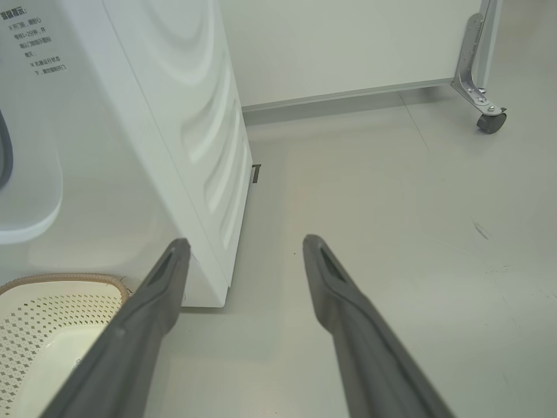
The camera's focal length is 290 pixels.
### please estimate depth for the point at x=131, y=35
Report lengths in millimetres. Leave out the unit.
237

### I'm trying to tell which is farther from the camera, the point at x=186, y=325 or the point at x=24, y=115.
point at x=186, y=325

### How far back from the lens is the point at x=539, y=313? Report lengths in millimetres. Leave out the unit.
427

### Which has more distance from the camera: the point at x=386, y=211 or the point at x=22, y=148?
point at x=386, y=211

### For this image, determine the depth of the point at x=394, y=306. Report lengths in millimetres. Leave out the unit.
460

